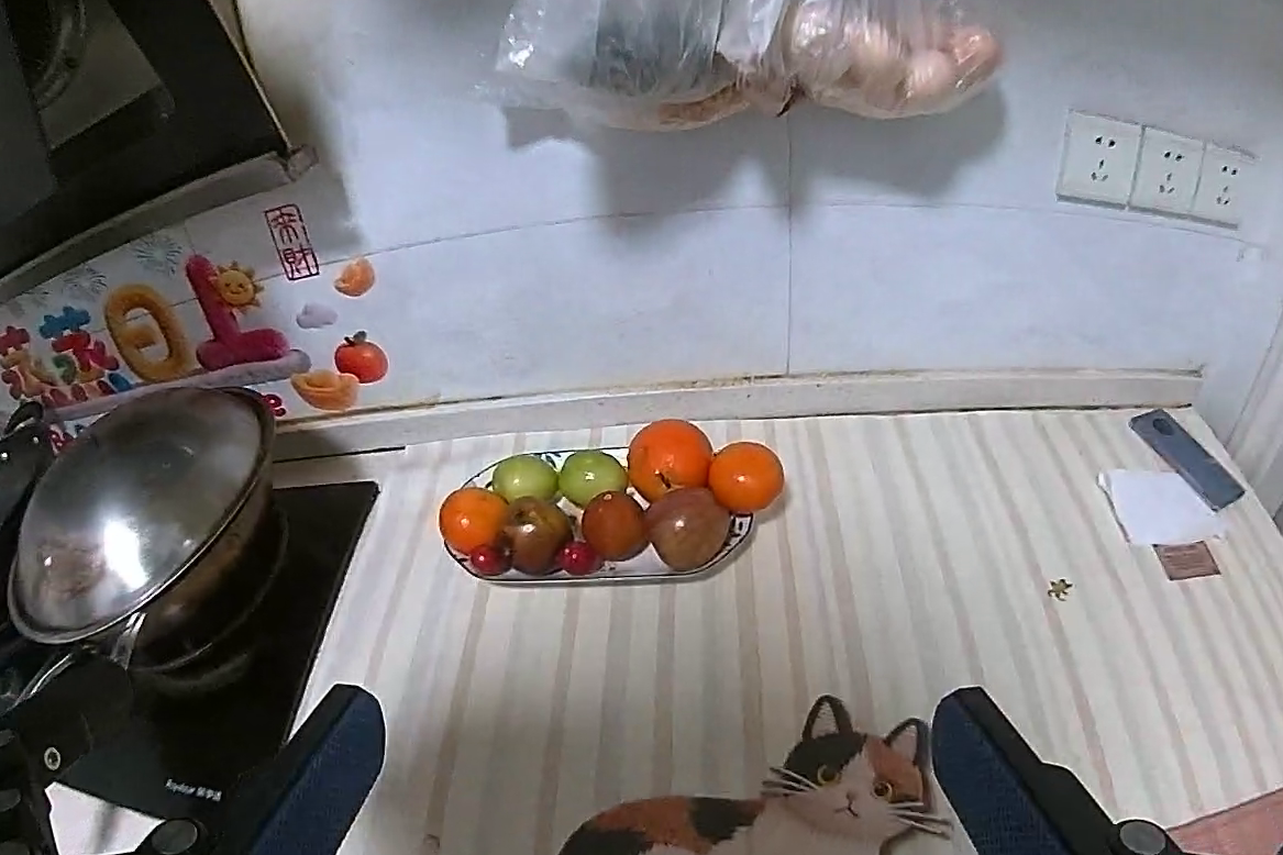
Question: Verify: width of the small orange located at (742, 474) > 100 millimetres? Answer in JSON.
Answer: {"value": false}

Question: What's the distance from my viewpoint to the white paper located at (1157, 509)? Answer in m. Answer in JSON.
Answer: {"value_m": 0.552}

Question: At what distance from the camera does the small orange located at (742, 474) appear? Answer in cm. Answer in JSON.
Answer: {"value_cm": 54.4}

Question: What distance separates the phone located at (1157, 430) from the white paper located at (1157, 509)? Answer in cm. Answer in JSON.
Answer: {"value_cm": 13.8}

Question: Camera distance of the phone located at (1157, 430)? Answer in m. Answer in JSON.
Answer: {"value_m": 0.628}

